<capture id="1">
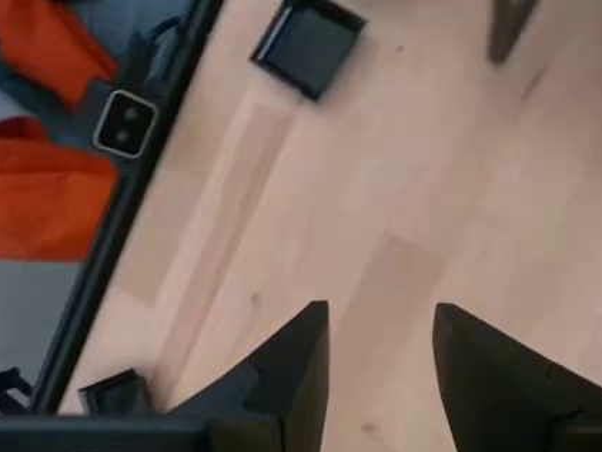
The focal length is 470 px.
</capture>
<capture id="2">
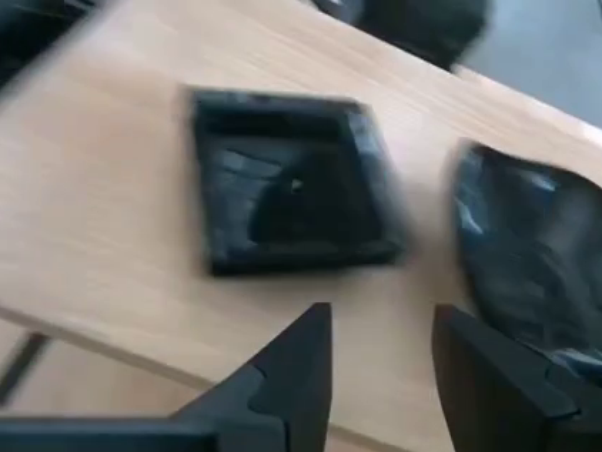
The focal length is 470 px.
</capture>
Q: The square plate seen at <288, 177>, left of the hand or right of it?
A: left
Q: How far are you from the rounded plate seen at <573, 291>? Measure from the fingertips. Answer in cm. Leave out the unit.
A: 8.0
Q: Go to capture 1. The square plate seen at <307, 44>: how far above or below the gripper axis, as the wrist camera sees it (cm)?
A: up: 7.8
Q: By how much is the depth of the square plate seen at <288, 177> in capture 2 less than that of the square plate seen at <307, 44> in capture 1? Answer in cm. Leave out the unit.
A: 16.6
